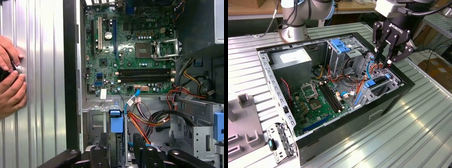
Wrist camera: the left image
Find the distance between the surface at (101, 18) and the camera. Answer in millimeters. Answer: 374
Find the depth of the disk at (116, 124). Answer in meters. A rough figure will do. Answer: 0.24
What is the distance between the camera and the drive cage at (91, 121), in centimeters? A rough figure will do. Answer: 40
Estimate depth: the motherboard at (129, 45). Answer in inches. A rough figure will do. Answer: 15
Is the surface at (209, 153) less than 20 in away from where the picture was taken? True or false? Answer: True
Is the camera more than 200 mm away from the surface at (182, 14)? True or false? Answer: True
